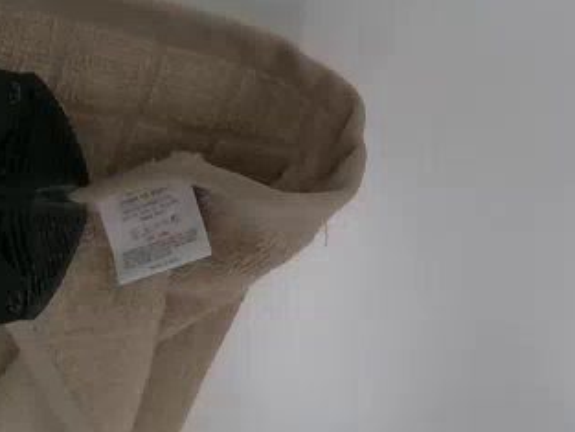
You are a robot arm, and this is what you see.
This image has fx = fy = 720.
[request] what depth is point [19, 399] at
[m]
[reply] 0.291 m
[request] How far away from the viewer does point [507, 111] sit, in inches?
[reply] 12.0 in
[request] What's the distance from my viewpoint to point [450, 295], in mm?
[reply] 371 mm
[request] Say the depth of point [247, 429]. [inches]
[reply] 14.9 in
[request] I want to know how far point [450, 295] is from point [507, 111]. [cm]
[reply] 10.9 cm
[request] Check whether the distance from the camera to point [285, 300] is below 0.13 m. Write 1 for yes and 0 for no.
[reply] 0
